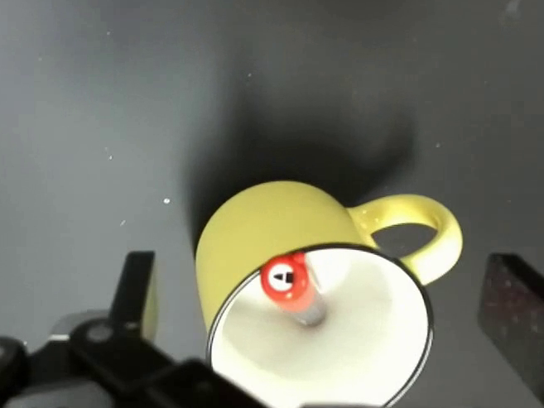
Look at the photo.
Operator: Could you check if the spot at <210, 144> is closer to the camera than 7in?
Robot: no
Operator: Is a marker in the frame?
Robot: yes
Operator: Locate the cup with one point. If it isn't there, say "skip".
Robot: <265, 226>
